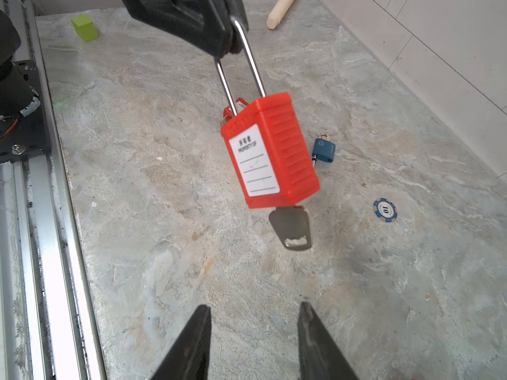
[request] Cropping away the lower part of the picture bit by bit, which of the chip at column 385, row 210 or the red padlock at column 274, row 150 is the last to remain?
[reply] the red padlock
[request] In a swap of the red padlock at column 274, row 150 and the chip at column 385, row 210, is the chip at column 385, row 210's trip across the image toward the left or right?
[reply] left
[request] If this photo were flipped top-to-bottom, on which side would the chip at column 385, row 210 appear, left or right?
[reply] right
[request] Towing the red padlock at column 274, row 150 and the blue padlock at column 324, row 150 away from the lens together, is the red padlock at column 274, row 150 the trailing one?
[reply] yes
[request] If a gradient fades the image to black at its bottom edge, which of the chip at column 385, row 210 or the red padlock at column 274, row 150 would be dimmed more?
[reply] the chip
